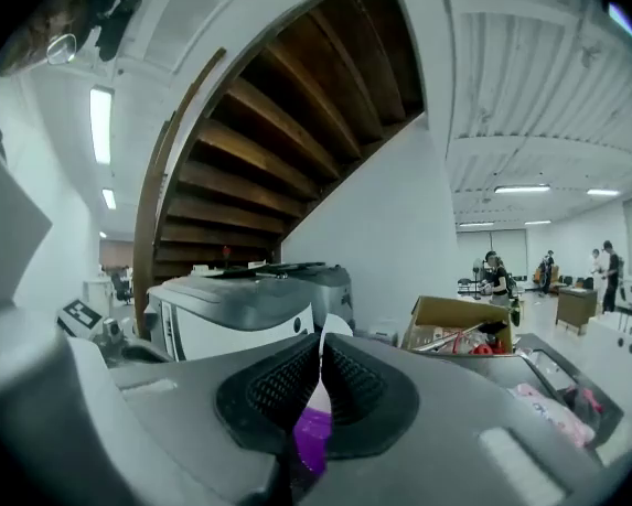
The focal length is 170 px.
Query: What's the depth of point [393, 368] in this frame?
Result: Around 5cm.
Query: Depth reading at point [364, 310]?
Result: I'd estimate 146cm.
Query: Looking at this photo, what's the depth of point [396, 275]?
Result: 134cm.
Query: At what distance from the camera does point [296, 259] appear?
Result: About 178cm.
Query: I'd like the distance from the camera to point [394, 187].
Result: Somewhere near 133cm.
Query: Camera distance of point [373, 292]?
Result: It's roughly 143cm from the lens.
